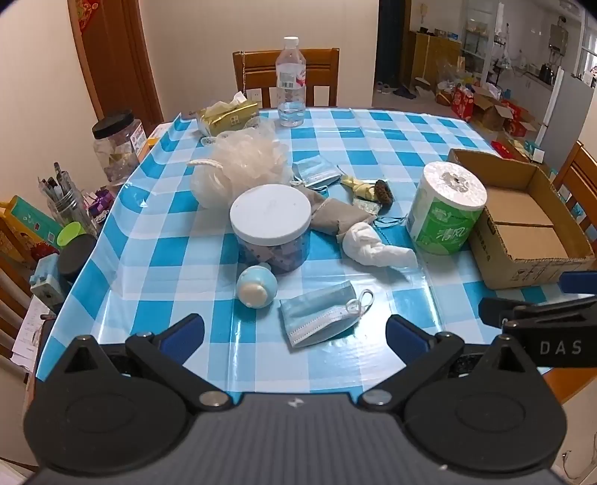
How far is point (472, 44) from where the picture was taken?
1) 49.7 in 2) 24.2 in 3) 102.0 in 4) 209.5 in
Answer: 3
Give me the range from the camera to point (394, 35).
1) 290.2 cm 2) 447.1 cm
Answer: 1
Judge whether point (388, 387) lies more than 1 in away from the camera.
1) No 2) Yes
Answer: 2
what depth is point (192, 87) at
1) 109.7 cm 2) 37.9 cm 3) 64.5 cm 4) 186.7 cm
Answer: 4
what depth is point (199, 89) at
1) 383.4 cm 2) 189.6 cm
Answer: 2
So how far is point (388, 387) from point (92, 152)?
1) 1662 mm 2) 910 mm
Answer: 1
